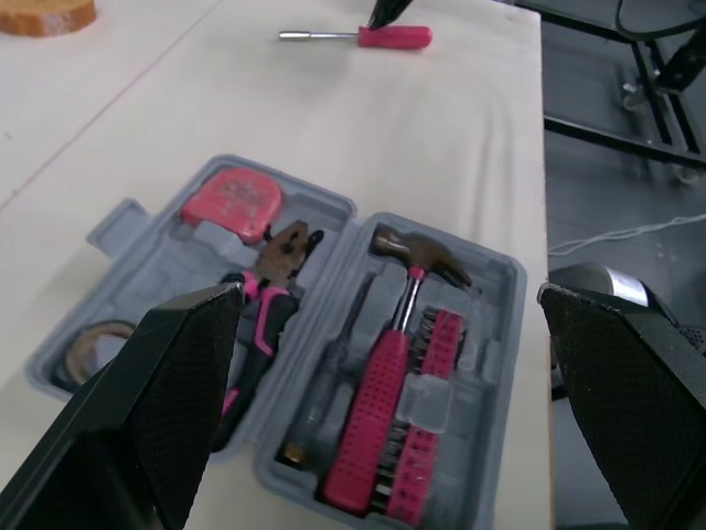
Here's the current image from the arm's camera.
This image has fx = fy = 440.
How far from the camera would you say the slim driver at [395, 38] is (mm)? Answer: 471 mm.
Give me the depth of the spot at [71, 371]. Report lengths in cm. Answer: 22.4 cm.
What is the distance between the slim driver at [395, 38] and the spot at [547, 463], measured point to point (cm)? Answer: 43.2 cm.
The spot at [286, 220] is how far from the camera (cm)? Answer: 30.7 cm.
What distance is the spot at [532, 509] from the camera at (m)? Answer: 0.225 m.
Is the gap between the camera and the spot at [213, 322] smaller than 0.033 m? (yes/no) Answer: No.
